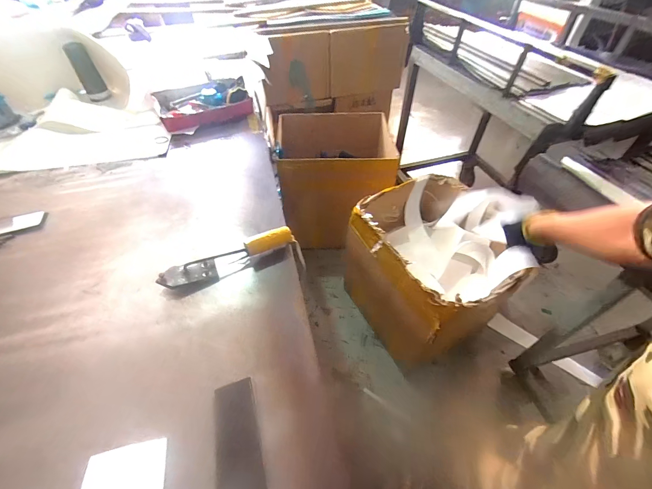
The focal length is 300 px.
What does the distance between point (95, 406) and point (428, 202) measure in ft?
3.974

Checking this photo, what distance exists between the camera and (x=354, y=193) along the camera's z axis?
4.688ft

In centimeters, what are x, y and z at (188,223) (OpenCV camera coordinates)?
(-33.1, -4.9, 71.9)

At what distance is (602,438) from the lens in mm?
253

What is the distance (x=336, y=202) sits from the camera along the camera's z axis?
1471 mm

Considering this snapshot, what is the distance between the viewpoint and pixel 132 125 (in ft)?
3.318

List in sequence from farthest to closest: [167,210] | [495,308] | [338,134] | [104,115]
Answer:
[338,134], [495,308], [104,115], [167,210]

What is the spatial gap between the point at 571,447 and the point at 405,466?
3.213 ft

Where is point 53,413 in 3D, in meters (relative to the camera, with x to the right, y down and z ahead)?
(-0.405, 0.252, 0.442)

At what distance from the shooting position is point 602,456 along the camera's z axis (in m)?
0.243

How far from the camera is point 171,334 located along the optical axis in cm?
53.5

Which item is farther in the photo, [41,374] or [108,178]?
[108,178]

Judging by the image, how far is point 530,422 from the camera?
1.201 m

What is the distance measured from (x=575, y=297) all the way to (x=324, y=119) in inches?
59.33

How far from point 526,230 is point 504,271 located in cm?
55.2

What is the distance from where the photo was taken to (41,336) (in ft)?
1.733

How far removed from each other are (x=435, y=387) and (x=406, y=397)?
0.482 ft

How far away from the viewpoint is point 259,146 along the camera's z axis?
0.971m

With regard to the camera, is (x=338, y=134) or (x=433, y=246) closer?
(x=433, y=246)

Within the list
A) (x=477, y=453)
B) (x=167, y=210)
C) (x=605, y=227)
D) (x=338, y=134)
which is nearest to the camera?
(x=605, y=227)

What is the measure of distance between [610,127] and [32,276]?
57.47 inches

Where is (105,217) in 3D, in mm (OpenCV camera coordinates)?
(-536, -65, 725)

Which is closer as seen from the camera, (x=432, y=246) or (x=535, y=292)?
(x=432, y=246)
